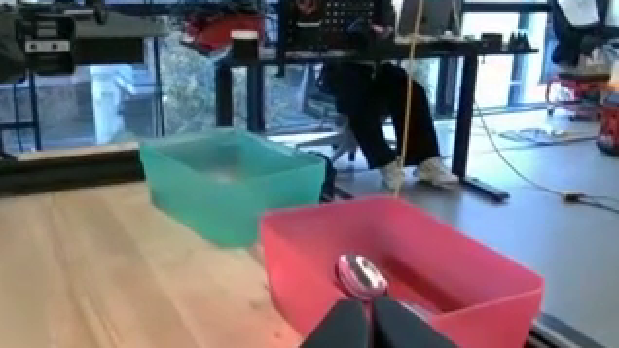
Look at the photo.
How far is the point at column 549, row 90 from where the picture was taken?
Around 5.05 m.
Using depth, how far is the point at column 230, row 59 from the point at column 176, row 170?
Around 2.00 m.
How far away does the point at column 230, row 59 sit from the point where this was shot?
Around 2.56 m.
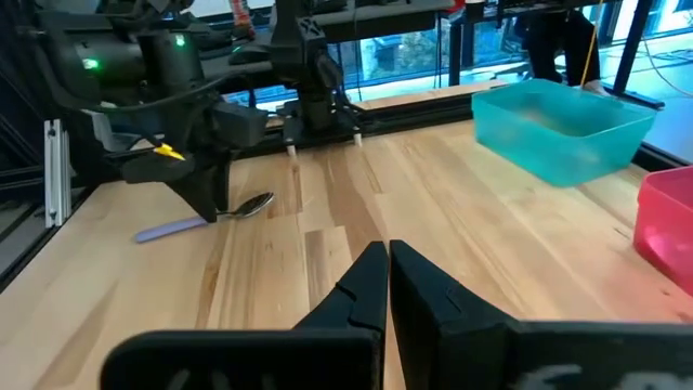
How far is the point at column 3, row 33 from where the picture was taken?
Around 0.42 m.
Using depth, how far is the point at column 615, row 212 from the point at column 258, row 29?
Around 1.14 m.
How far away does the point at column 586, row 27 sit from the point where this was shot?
Around 2.50 m.
